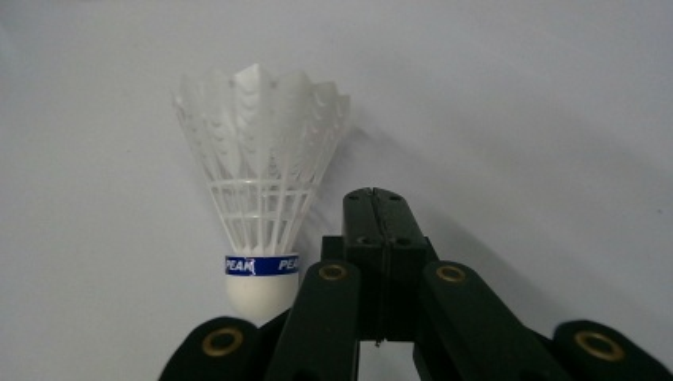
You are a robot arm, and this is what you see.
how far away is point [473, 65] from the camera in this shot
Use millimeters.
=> Around 152 mm.
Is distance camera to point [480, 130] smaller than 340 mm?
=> Yep
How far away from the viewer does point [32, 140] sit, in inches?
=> I'd say 7.6 in.
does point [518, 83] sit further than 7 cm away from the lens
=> Yep
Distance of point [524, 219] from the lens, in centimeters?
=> About 12.3 cm.
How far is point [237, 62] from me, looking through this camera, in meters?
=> It's 0.181 m away.
